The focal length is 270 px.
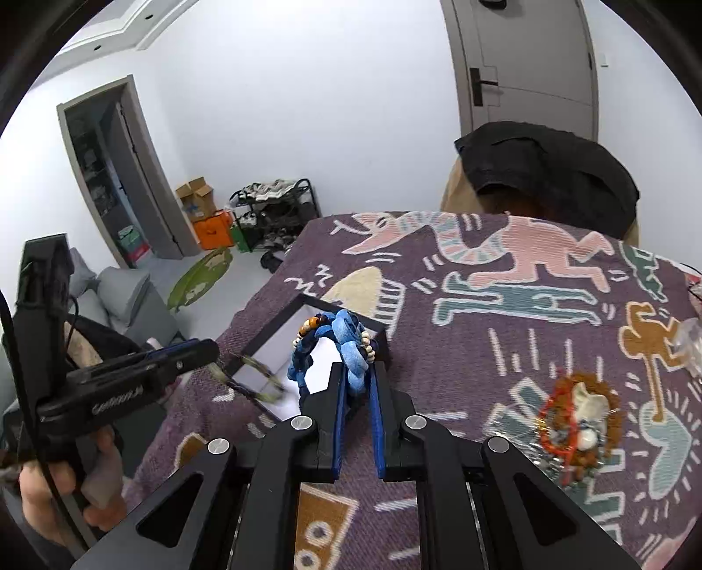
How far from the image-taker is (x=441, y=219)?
41.1cm

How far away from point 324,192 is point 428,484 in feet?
6.380

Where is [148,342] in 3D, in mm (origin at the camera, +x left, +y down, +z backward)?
(1064, 207, -1077)

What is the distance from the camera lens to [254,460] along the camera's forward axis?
0.063m

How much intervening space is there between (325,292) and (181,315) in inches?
70.63

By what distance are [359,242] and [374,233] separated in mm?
29

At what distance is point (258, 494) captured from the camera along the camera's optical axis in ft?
0.151

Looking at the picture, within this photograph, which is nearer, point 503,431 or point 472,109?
point 503,431

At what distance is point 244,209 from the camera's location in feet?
6.244

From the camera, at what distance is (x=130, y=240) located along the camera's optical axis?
2.449 meters

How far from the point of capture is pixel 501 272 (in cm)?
33.1

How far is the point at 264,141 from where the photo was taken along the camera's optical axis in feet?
5.256

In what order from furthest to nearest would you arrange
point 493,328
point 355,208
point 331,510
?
point 355,208 → point 493,328 → point 331,510

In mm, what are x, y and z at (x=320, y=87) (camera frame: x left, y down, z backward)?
(215, -1307, -1250)

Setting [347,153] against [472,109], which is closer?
[472,109]

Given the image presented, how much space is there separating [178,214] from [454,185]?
2508 millimetres

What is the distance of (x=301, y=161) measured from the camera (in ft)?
5.438
